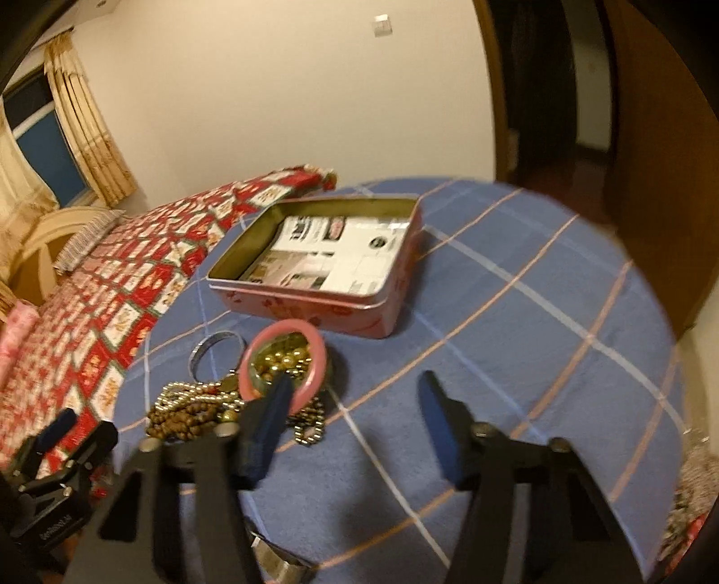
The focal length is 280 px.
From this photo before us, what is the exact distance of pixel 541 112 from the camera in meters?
1.647

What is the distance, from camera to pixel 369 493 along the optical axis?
139 millimetres

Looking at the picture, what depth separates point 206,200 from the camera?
64.0cm

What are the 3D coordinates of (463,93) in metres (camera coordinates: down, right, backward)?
(-0.965, 0.511, -0.888)

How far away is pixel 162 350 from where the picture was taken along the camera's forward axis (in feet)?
0.868

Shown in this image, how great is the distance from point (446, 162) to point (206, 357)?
1.390m

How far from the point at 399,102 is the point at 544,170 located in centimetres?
141.9

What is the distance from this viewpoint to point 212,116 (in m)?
1.362

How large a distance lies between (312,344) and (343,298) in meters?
0.039

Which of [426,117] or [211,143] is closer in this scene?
[426,117]

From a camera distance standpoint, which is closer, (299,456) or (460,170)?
(299,456)

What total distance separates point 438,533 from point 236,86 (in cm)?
194.9

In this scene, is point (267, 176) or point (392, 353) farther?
point (267, 176)

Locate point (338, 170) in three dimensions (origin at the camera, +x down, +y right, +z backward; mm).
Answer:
(-796, -73, -1465)

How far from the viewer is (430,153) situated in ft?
3.945

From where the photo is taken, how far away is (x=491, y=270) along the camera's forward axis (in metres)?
0.234

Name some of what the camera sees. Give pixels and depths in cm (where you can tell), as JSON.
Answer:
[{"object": "tin", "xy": [314, 274], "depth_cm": 29.0}, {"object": "pink bangle", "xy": [282, 365]}]

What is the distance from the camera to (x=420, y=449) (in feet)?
0.496
